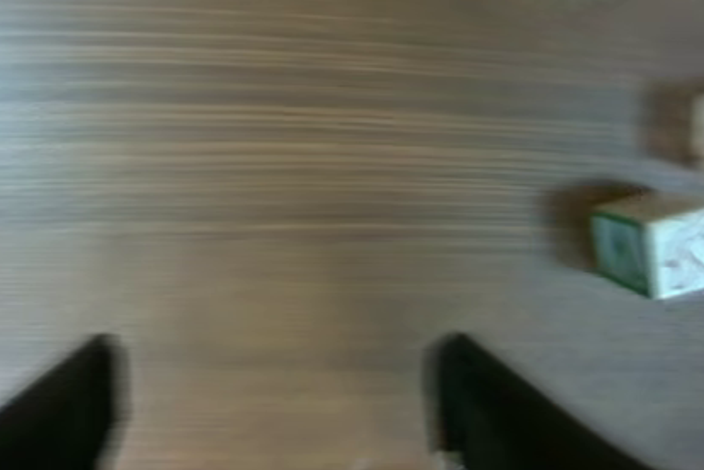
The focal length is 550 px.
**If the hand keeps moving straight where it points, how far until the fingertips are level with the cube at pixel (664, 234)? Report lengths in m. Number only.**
0.09

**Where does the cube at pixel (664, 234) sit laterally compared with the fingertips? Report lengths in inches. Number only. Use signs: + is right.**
+5

